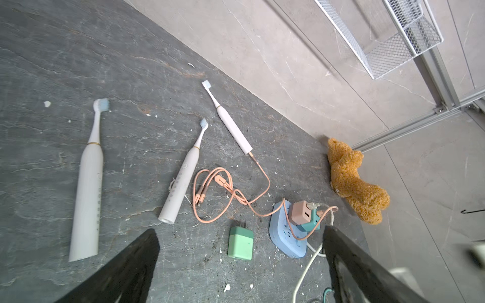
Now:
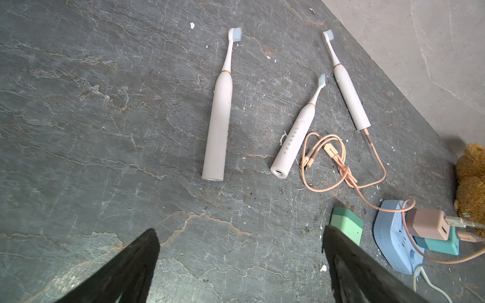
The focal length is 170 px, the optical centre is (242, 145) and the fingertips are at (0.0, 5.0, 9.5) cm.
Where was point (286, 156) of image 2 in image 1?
[170, 203]
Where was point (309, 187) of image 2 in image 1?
[203, 220]
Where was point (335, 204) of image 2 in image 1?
[232, 225]
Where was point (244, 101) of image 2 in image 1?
[123, 164]
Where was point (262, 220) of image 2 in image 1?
[155, 273]
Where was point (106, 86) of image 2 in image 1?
out of view
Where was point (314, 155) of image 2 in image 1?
[205, 190]
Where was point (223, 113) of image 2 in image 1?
[89, 186]
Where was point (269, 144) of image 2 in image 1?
[156, 195]
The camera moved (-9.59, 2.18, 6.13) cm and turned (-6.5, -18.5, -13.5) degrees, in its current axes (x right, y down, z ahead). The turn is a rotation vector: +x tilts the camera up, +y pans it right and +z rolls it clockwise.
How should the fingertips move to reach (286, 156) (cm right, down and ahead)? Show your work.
Match in image 1: (170, 203)
Lens distortion: small
Corrected for the turn = (170, 203) rotated by (6.5, 18.5, 13.5) degrees = (221, 168)
Parallax in x = 221 − 286 = -65 px
Pixels from centre = 221 − 242 = -21 px
Depth = (focal length × move right − pixels from centre × move ahead) / parallax = (170 × (-9.59) − (-21) × 6.13) / (-65) = (-1630.3 − (-128.73)) / (-65) = -1501.57 / (-65) = 23.1 cm
Right of the camera = (x − centre x) × depth / focal length = (286 − 242) × 23.1 / 170 = 6.0 cm
Down from the camera = (y − centre y) × depth / focal length = (156 − 145) × 23.1 / 170 = 1.5 cm
Offset = (right, down, depth) − fingertips = (6.0, 1.5, 23.1) − (0.0, 5.0, 9.5) = (6.0, -3.5, 13.6) cm
Between the fingers? no
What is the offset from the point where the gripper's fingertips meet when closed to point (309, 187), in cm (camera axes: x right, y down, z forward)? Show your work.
Match in image 1: (203, 220)
Lens distortion: small
Corrected for the turn = (203, 220) rotated by (6.5, 18.5, 13.5) degrees = (246, 192)
Parallax in x = 246 − 309 = -63 px
Pixels from centre = 246 − 242 = 4 px
Depth = (focal length × move right − pixels from centre × move ahead) / parallax = (170 × (-9.59) − 4 × 6.13) / (-63) = (-1630.3 − 24.52) / (-63) = -1654.82 / (-63) = 26.3 cm
Right of the camera ≈ 10.5 cm
Down from the camera ≈ 6.1 cm
Offset = (right, down, depth) − fingertips = (10.5, 6.1, 26.3) − (0.0, 5.0, 9.5) = (10.5, 1.1, 16.8) cm
Between the fingers? no
